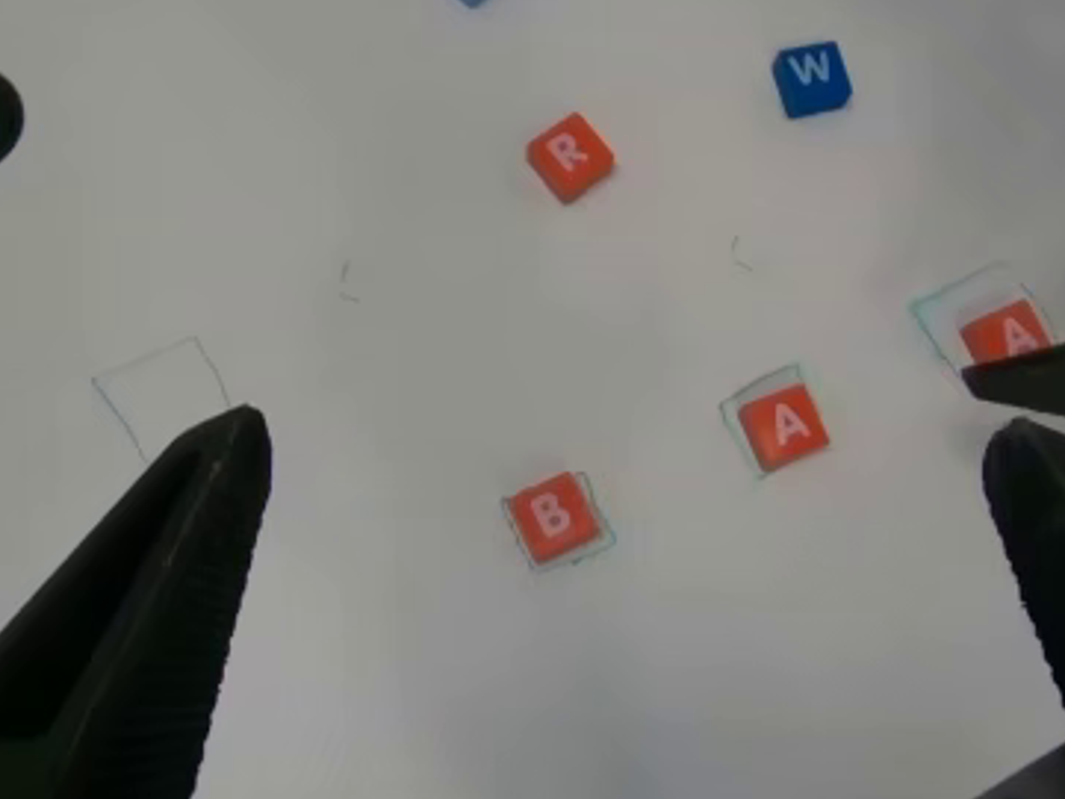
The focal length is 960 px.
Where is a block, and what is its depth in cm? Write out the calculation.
Location: (809, 69)
Edges: (776, 87), (845, 70)
Span in pixels = sqrt((845 - 776)^2 + (87 - 70)^2) = 71 px
Real span: about 3.4 cm
Distance from the camera = focal length * real span / span in pixels = 960 * 3.4 / 71 = 46.0 cm
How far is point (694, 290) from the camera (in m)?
0.450
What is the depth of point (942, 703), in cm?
42.0
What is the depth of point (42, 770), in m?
0.074
